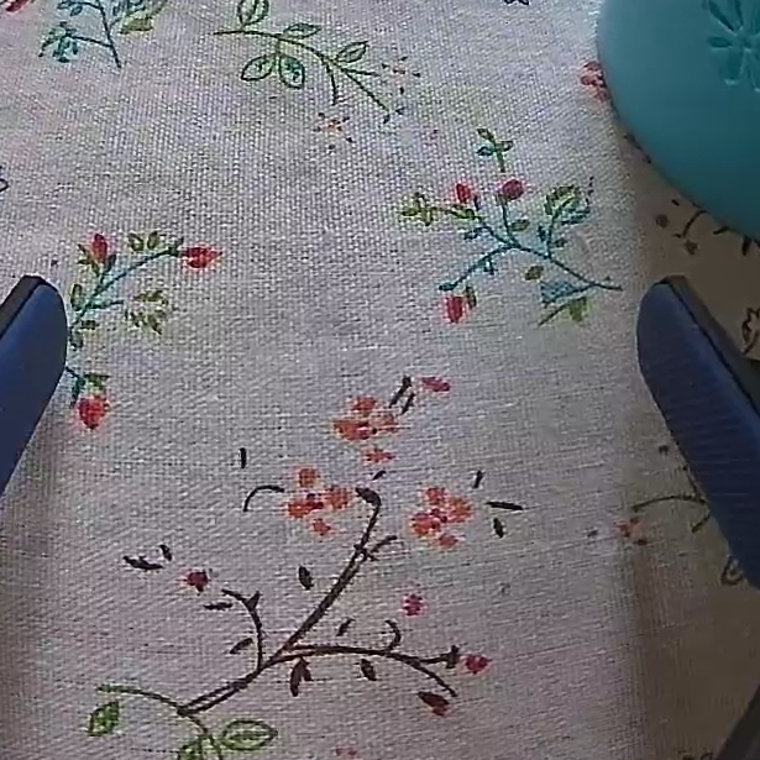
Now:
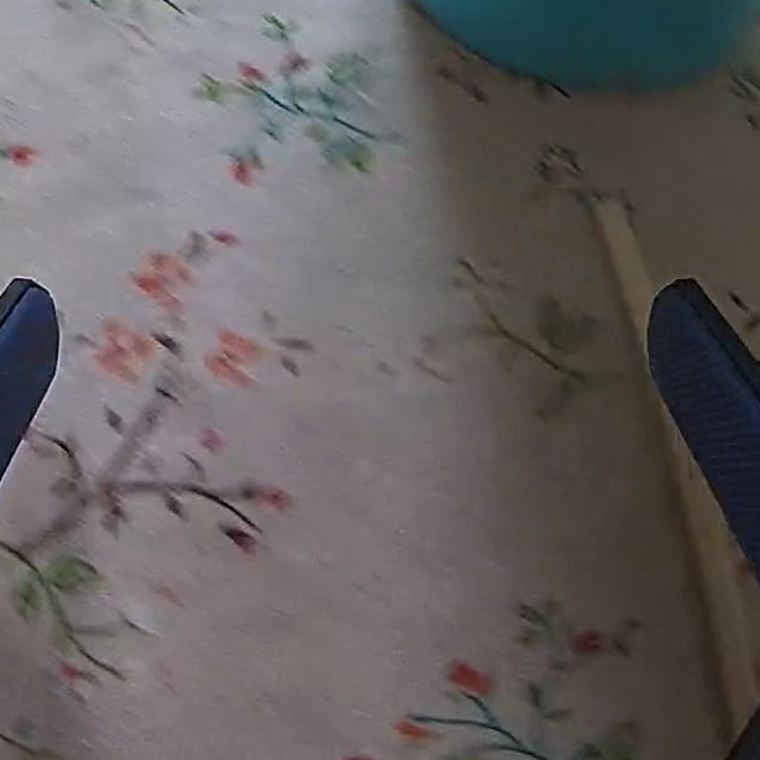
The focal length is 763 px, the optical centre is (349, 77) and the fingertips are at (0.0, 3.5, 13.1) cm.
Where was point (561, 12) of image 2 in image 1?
out of view
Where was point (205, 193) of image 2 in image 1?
[411, 329]
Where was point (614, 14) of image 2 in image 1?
out of view
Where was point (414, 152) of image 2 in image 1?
[625, 302]
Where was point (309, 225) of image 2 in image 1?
[519, 375]
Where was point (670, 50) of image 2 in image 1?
out of view
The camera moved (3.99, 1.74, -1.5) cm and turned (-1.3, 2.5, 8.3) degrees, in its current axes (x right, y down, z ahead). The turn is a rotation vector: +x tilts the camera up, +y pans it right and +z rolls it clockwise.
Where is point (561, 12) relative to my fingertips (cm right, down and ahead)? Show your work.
Same point in image 1: out of view, so can't triangulate
Depth ≈ 14.4 cm
Right of the camera = (x - centre x) * depth / focal length = (561 - 349) * 14.4 / 763 = 4.0 cm
Down from the camera = (y - centre y) * depth / focal length = (12 - 77) * 14.4 / 763 = -1.2 cm
Offset = (right, down, depth) - fingertips = (4.0, -1.2, 14.4) - (0.0, 3.5, 13.1) = (4.0, -4.7, 1.3) cm
Between the fingers? no
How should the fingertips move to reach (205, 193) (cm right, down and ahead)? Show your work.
Same point in image 1: (411, 329)
Lens distortion: small
With the camera's turn undone = (411, 329) rotated by (1.3, -2.5, -8.3) degrees = (411, 300)
Disparity in x = 411 - 205 = 206 px
Pixels from centre = 411 - 349 = 62 px
Depth = (focal length * move right - pixels from centre * move ahead) / disparity = (763 * 3.99 - 62 * (-1.5)) / 206 = (3044.37 - (-93)) / 206 = 3137.37 / 206 = 15.2 cm
Right of the camera = (x - centre x) * depth / focal length = (205 - 349) * 15.2 / 763 = -2.9 cm
Down from the camera = (y - centre y) * depth / focal length = (193 - 77) * 15.2 / 763 = 2.3 cm
Offset = (right, down, depth) - fingertips = (-2.9, 2.3, 15.2) - (0.0, 3.5, 13.1) = (-2.9, -1.2, 2.1) cm
Between the fingers? no
